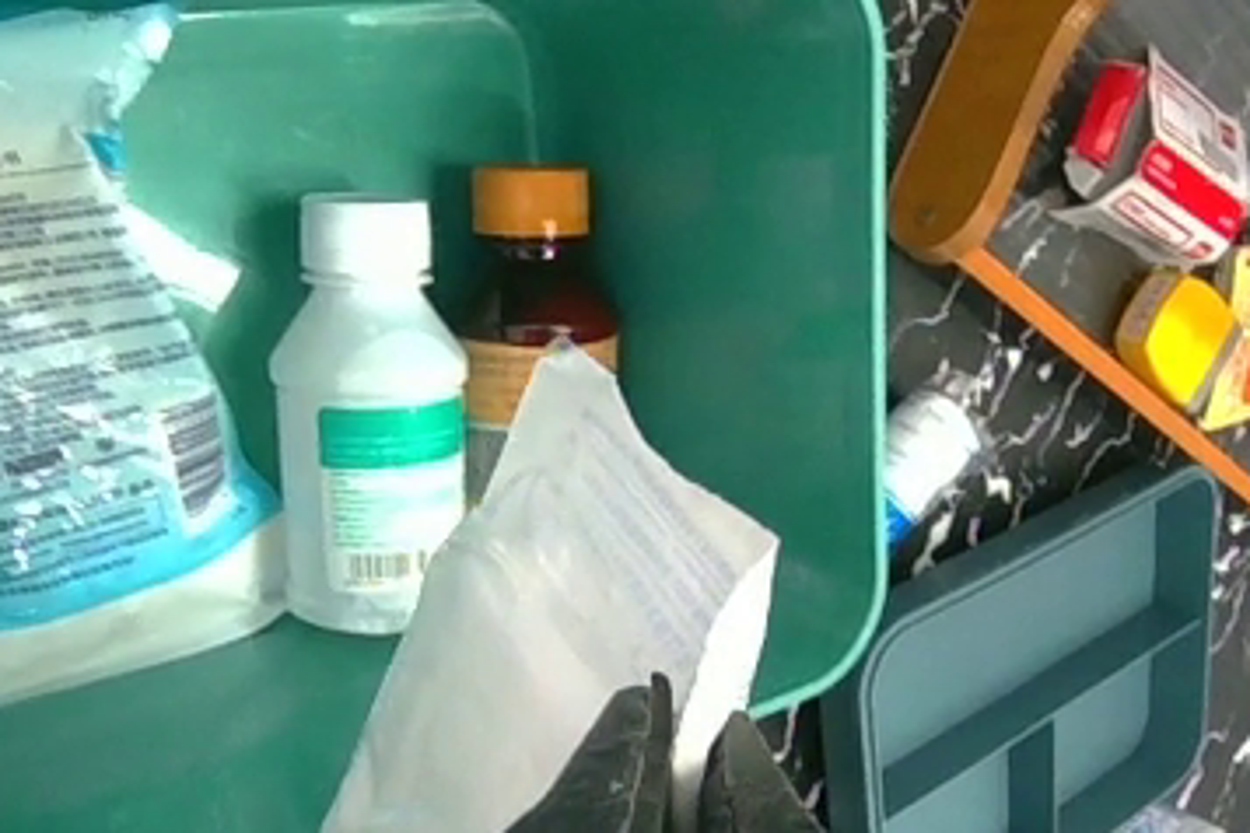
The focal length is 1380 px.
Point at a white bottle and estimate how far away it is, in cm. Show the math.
Position in the image: (365, 369)
Edge pixels: (369, 201), (369, 631)
Size in the image = 631 - 201 = 430 px
Real size ≈ 9.8 cm
Distance from the camera = focal length * real size / size in the image = 1380 * 9.8 / 430 = 31.5 cm
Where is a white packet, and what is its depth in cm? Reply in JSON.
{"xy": [600, 572], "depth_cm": 16.5}
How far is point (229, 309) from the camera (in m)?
0.323
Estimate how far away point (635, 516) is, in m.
0.167
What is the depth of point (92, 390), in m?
0.289
